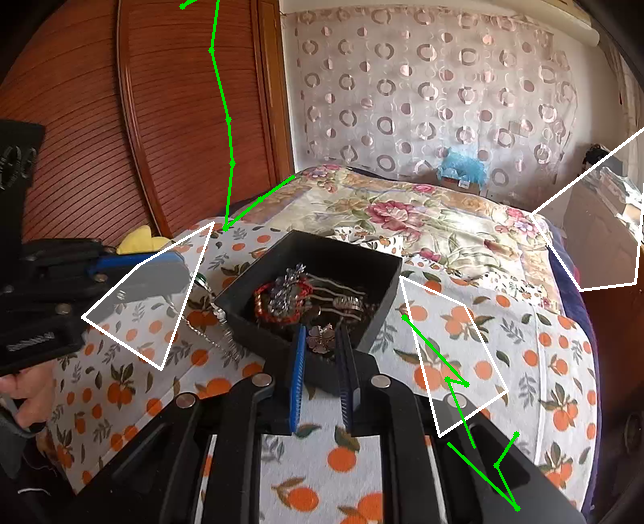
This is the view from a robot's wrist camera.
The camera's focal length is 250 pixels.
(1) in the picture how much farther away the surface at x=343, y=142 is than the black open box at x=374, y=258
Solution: 167.8 centimetres
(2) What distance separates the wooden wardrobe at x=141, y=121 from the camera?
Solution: 56.4 centimetres
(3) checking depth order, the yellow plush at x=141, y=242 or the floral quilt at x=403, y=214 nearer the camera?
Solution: The yellow plush
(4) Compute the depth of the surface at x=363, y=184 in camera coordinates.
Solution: 125.2 centimetres
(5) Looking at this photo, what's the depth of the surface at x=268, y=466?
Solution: 14.1 centimetres
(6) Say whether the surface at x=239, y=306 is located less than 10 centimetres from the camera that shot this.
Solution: No
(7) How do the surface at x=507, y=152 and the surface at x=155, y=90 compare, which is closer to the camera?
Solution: The surface at x=155, y=90
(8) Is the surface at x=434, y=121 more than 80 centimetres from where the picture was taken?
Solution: Yes
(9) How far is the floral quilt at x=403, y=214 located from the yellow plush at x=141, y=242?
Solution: 96.7 centimetres
